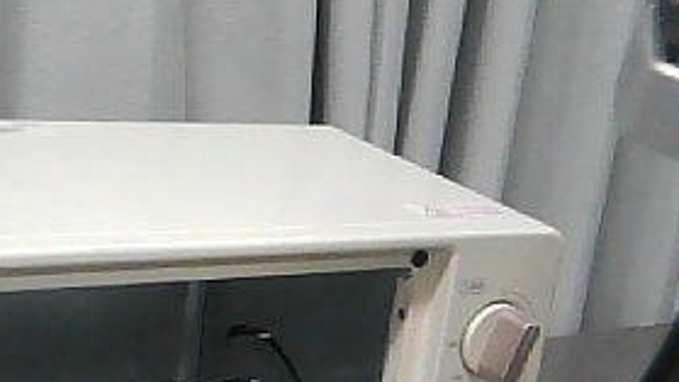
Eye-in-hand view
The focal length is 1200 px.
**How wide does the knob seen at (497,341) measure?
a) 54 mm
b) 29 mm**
b)

